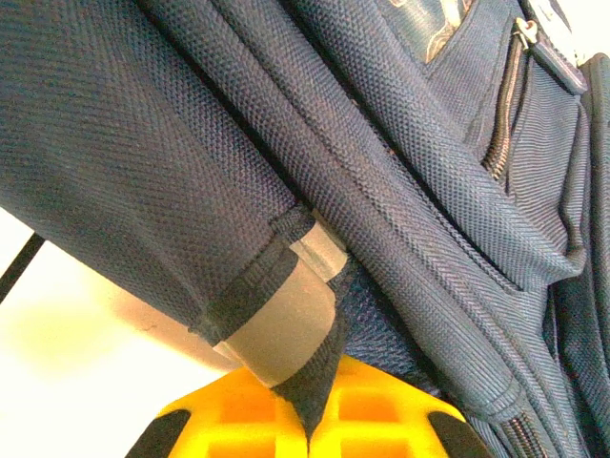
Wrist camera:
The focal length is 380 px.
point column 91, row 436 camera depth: 11 cm
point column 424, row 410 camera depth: 6 cm
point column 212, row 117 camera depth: 7 cm
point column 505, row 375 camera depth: 10 cm
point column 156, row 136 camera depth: 6 cm
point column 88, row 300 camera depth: 12 cm
